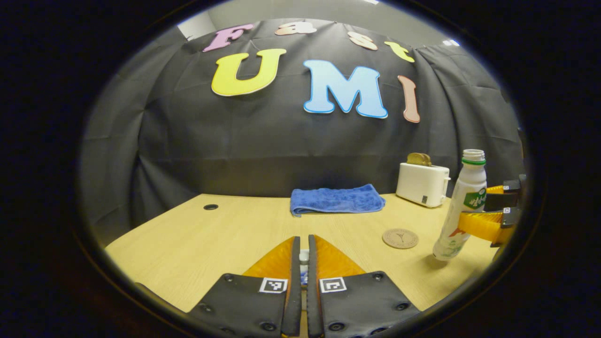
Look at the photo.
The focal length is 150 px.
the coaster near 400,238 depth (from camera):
251 millimeters
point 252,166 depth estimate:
566 millimeters
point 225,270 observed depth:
176 millimeters
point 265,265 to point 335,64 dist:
795 millimeters
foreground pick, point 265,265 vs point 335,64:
Point 265,265
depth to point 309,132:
559 millimeters
